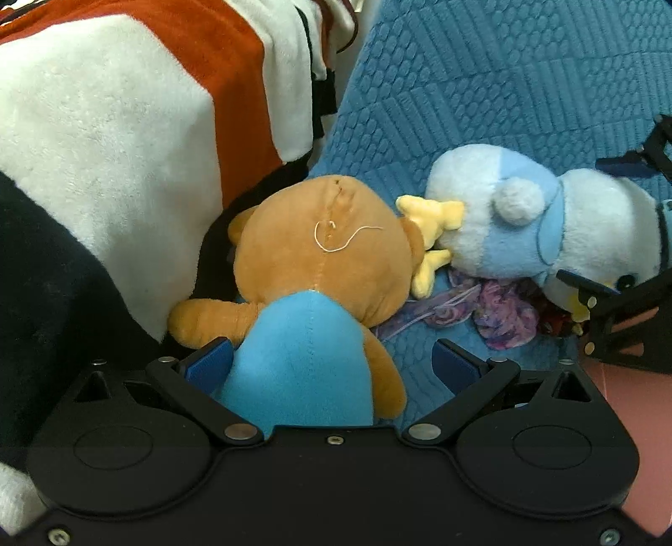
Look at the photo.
The estimated depth of pixel column 561, row 263 from the camera is 7.0 inches.
In the depth comparison of pixel column 502, row 354 and pixel column 573, row 277, the closer one is pixel column 573, row 277.
The camera sees pixel column 468, row 38 at a depth of 6.6 inches.
Along the camera's viewing axis, pixel column 113, row 413 is 2.2 inches out.
The camera sees pixel column 515, row 347 at a depth of 9.8 inches.
The range from the camera to pixel column 250, row 362 is 5.0 inches.
A string stretched from pixel column 502, row 354 to pixel column 468, row 38 would measure 10.4 inches.
